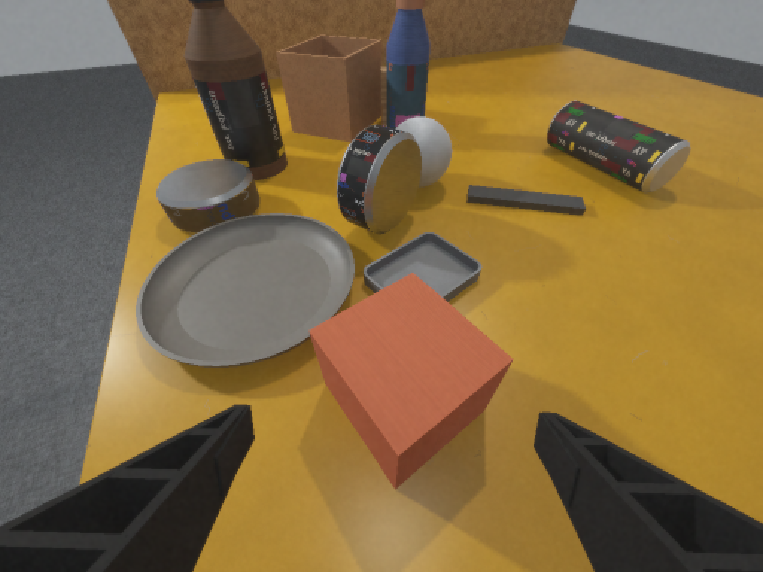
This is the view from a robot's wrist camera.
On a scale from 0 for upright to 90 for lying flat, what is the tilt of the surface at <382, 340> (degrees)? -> 90
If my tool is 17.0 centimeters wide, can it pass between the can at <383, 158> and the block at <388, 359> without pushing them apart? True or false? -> False.
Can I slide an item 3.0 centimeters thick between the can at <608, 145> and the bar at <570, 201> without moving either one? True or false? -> True.
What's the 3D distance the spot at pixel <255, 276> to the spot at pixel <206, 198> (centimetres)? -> 8.6
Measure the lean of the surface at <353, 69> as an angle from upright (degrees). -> 0
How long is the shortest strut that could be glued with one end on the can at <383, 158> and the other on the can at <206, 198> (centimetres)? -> 9.5
